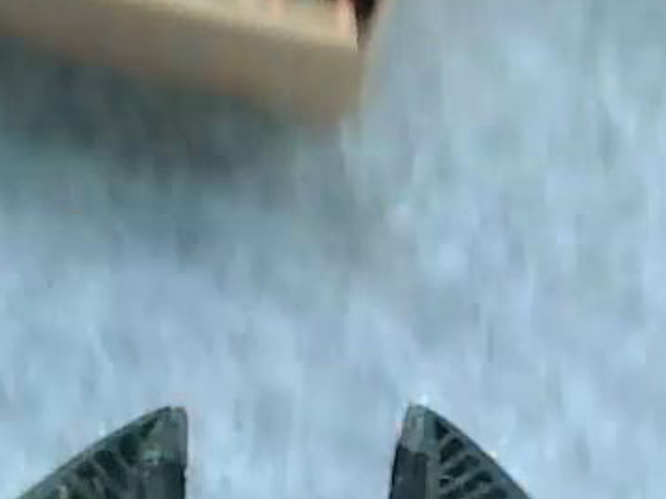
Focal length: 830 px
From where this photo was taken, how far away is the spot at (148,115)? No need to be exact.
Approximately 207 mm
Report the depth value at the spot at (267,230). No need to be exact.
Approximately 202 mm
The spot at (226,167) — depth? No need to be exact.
Approximately 205 mm
